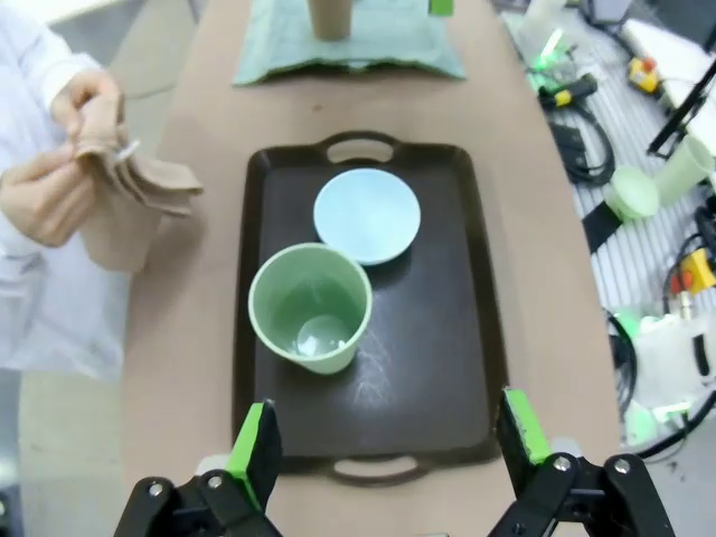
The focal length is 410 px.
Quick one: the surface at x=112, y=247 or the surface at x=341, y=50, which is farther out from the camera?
the surface at x=341, y=50
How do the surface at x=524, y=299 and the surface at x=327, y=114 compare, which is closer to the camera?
the surface at x=524, y=299
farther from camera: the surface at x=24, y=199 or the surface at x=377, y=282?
the surface at x=377, y=282
